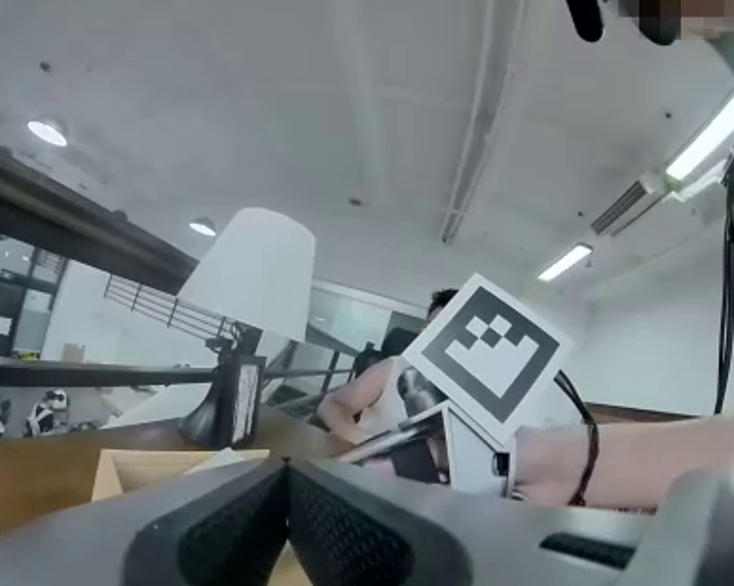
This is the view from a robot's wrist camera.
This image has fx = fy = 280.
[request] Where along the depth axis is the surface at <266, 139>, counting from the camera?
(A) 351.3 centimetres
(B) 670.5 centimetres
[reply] A
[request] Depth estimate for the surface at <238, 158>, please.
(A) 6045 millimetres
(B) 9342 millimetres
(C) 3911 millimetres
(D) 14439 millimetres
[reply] C
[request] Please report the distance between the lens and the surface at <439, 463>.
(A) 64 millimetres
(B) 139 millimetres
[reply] B
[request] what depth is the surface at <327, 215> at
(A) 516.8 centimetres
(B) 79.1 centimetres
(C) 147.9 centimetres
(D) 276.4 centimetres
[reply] A
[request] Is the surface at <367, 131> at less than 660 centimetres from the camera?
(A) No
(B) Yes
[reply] B
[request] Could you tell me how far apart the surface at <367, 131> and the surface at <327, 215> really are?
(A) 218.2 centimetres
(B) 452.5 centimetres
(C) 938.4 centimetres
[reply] A
